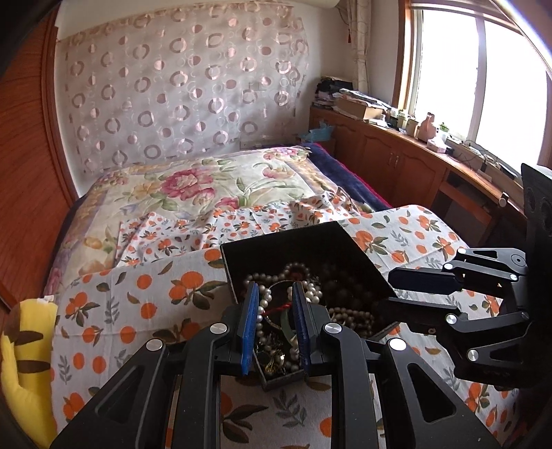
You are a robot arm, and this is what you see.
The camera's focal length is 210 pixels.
[request] Check whether the distance from the camera to the orange-print cloth located at [145, 294] exceeds 50 cm.
[reply] no
[request] What's the camera's distance to the black box located at [311, 242]?
[reply] 22.5 cm
[request] Which of these is closer to the viewer: the floral quilt located at [193, 187] or the circle-patterned curtain located at [179, 86]?
[reply] the floral quilt
[request] Which sits closer to the camera, the spot at pixel [118, 325] or the spot at pixel [170, 155], in this frame?
[reply] the spot at pixel [118, 325]
[request] What is the distance between the camera and the spot at pixel [343, 100]?
[reply] 151.2 cm
[request] Give me the range from the camera to the spot at pixel [262, 297].
[reply] 19.4 cm
